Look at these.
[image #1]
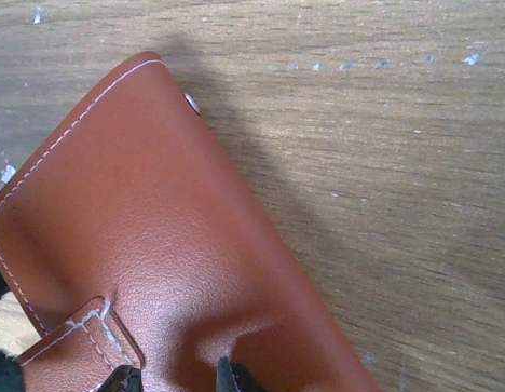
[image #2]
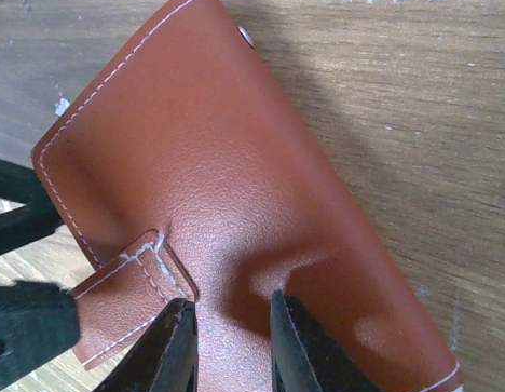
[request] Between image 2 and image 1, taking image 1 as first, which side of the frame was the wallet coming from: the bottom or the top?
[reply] the bottom
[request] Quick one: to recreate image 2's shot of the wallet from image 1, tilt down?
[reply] yes
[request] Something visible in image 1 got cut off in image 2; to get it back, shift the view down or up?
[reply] up
